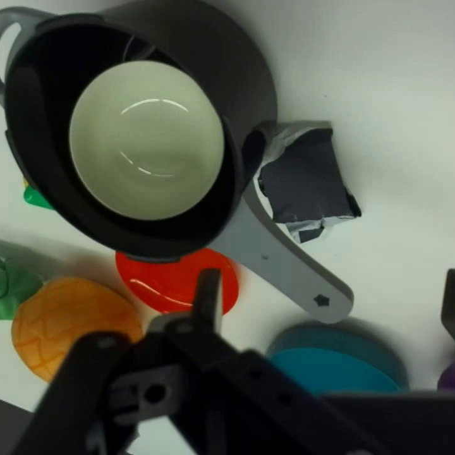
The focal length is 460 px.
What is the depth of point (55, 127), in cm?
23.6
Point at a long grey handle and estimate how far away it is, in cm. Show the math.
Position in the image: (250, 242)
Edge pixels: (233, 217), (352, 298)
Size in the image = √((352 − 233)² + (298 − 217)²) = 144 px
Real size ≈ 6.7 cm
Depth = focal length × real size / size in the image = 460 × 6.7 / 144 = 21.4 cm
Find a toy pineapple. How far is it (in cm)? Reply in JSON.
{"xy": [65, 308], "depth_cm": 34.3}
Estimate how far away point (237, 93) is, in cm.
19.6
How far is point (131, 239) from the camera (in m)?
0.23
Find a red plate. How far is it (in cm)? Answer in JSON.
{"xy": [160, 283], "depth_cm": 35.4}
